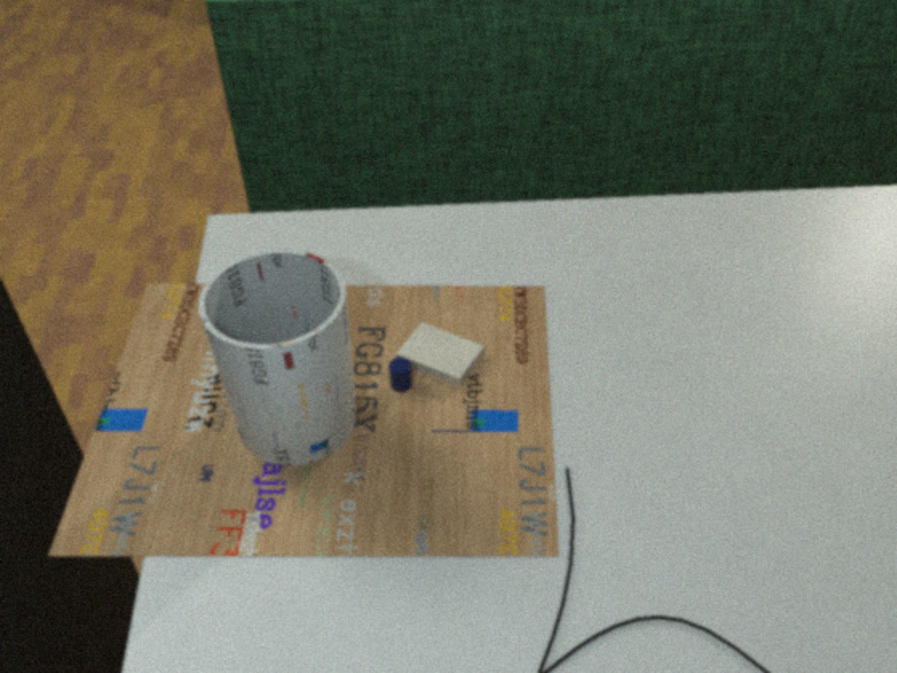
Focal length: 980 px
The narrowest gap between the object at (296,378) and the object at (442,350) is 0.058 meters.
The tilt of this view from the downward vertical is 45°.
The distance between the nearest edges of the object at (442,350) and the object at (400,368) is 0.011 meters.
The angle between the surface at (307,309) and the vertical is 2°.
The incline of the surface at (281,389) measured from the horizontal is 88°.
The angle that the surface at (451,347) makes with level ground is 0°.
